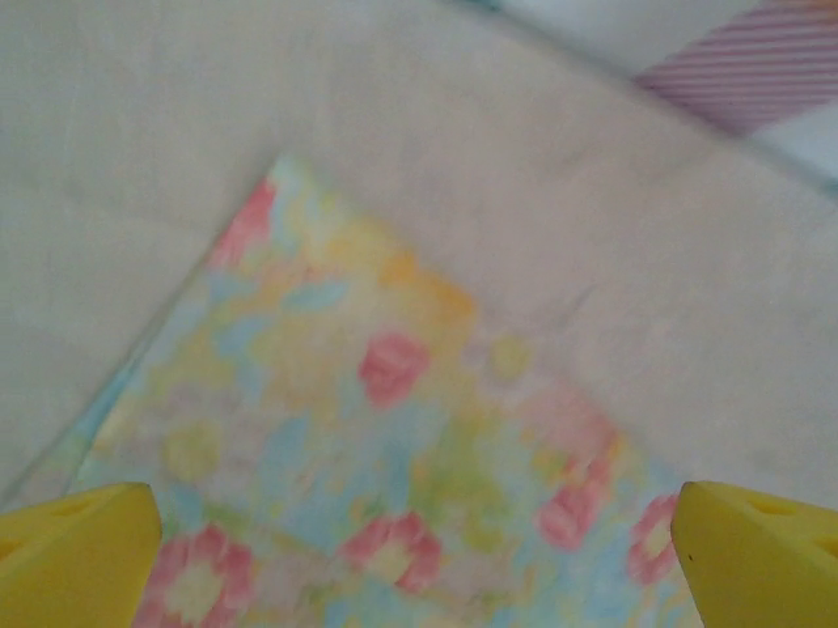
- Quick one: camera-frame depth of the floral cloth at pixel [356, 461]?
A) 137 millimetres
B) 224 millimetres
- B) 224 millimetres
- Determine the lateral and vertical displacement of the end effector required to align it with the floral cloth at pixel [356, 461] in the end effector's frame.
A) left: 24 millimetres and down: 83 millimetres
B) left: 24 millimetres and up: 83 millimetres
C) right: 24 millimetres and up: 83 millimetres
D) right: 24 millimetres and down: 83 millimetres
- A) left: 24 millimetres and down: 83 millimetres
